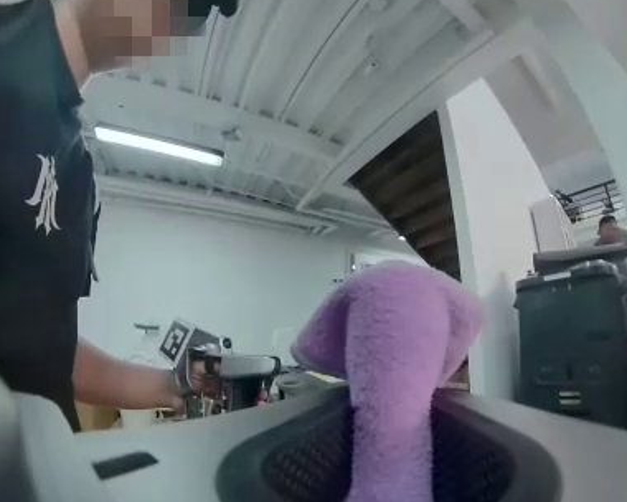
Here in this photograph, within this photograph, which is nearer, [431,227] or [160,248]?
[431,227]

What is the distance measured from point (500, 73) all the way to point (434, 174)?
3.033m

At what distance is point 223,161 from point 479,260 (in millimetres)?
2158

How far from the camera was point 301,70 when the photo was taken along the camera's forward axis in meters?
1.667

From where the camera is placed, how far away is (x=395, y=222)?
111.10 inches

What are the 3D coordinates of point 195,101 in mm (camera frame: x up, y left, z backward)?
(1197, 1015, -1926)

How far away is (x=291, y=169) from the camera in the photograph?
285.2 centimetres

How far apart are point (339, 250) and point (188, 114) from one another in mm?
2732

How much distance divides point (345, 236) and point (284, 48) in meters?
2.920

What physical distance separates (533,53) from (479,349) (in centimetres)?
457.0

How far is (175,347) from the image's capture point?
333mm

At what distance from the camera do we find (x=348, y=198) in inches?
118.39

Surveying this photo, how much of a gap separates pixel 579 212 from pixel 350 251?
5.088 metres

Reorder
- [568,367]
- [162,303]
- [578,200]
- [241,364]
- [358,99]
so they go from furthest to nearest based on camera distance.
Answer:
1. [578,200]
2. [162,303]
3. [358,99]
4. [568,367]
5. [241,364]

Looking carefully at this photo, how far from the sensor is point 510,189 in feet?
5.051

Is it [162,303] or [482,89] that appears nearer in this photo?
[482,89]

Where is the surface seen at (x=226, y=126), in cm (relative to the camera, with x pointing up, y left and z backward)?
(94.5, 69.9, -189.2)

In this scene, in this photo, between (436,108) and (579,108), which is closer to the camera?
(436,108)

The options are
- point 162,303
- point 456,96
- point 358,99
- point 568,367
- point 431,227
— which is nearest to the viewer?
point 568,367

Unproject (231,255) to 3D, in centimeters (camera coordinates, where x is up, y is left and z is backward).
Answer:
(-4.8, 106.8, -337.0)

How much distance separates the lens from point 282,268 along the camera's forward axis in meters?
3.580

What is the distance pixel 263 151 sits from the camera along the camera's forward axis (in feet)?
8.543

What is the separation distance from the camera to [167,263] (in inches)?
120.35
